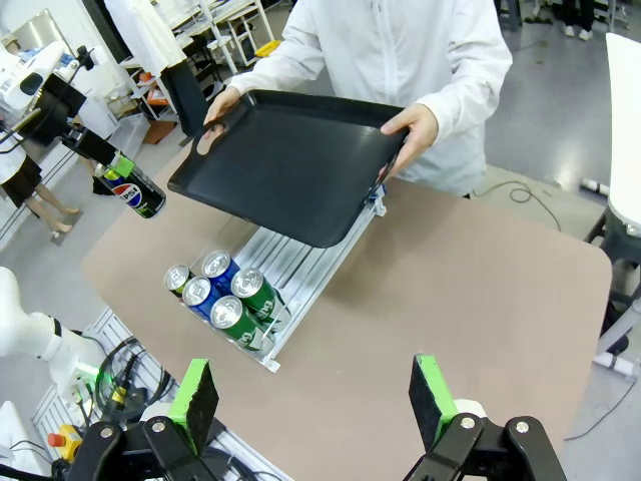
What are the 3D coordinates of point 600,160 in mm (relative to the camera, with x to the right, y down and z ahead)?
(1683, -540, 1678)

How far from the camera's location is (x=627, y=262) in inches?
50.83

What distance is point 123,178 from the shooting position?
1.468 ft

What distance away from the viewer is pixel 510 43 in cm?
264.2

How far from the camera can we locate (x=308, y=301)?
0.636 m

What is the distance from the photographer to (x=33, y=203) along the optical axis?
237.4 centimetres

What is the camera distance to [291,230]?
20.38 inches

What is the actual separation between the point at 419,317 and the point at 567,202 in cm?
155.8

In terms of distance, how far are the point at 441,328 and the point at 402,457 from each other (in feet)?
0.696

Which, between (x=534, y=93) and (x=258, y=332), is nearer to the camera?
(x=258, y=332)

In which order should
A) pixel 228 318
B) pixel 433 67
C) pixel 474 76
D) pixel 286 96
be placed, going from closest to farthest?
pixel 228 318 < pixel 474 76 < pixel 433 67 < pixel 286 96

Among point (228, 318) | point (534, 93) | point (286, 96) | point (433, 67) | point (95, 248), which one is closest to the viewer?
point (228, 318)

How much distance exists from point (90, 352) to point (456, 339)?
35.55 inches

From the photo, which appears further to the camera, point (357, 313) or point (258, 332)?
point (357, 313)

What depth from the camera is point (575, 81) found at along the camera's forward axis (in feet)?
7.040

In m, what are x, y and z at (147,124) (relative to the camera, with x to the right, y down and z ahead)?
(-1.599, -1.156, 2.944)

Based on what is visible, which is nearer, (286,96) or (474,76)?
(474,76)

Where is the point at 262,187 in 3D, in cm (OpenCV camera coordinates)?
(-9.7, -10.4, 59.1)

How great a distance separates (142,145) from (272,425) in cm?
322.5

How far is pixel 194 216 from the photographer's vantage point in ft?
2.845

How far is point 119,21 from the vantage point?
1728 mm

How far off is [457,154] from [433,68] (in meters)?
0.212

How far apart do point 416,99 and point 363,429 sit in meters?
0.602
